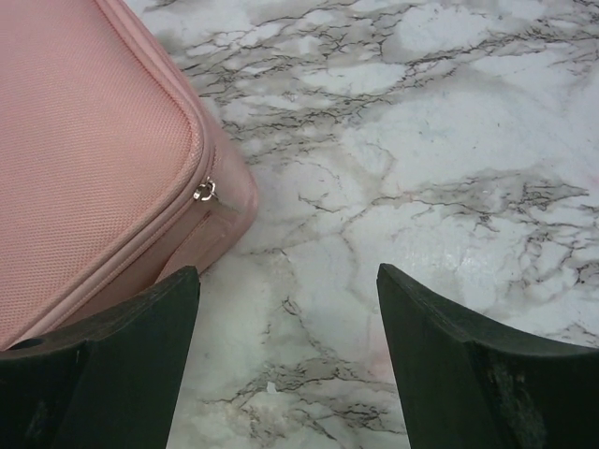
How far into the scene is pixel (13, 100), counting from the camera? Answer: 0.177 metres.
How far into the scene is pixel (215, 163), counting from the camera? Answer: 0.168 metres.
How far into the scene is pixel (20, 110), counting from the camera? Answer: 0.176 metres.
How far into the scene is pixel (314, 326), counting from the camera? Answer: 0.232 metres.
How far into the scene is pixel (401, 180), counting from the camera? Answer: 0.247 metres.
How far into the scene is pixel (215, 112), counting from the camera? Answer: 0.275 metres.
